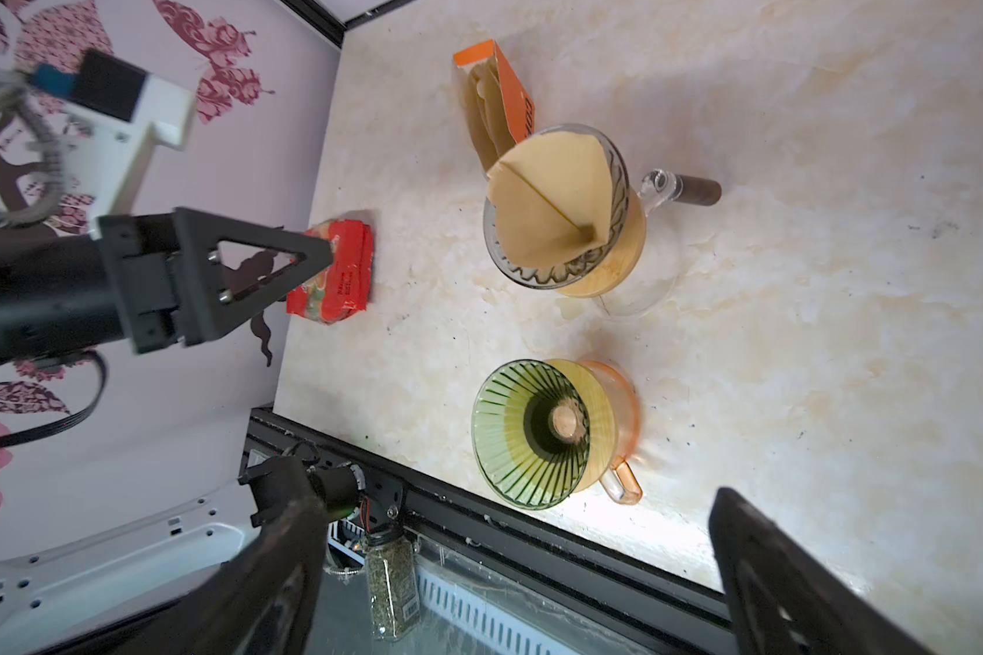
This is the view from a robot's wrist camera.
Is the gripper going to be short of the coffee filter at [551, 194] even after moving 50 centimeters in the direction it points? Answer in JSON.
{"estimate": false}
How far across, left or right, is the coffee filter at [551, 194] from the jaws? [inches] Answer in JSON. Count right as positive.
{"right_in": 1.2}
